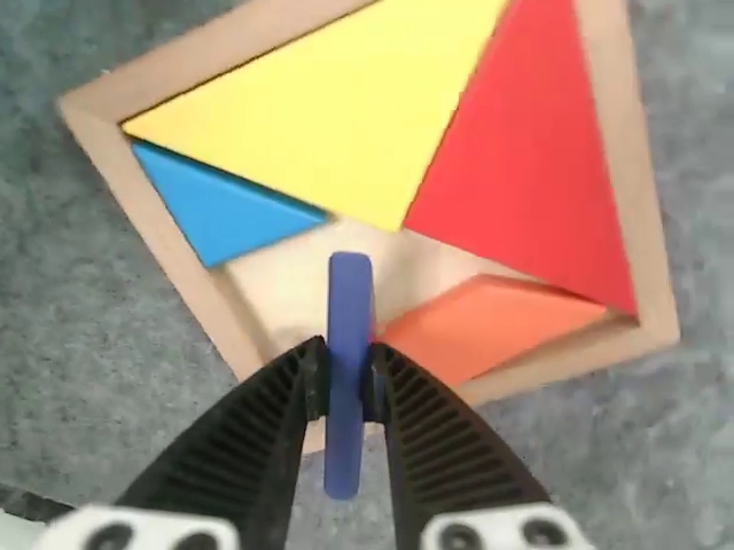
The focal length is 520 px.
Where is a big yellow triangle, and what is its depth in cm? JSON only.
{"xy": [334, 115], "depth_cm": 12.2}
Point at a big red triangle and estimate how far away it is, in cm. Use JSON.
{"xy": [526, 172], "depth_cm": 12.9}
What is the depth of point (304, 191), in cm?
13.0
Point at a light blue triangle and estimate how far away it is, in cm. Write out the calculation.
Location: (212, 206)
Opposite edges: (199, 259), (232, 175)
Size in pixels = sqrt((232 - 199)^2 + (259 - 175)^2) = 90 px
Physical size ≈ 2.5 cm
Distance from the camera = focal length * physical size / size in pixels = 520 * 2.5 / 90 = 14.4 cm
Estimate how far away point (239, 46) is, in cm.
11.7
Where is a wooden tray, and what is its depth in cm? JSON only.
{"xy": [173, 229], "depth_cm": 13.7}
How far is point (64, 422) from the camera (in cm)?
17.8
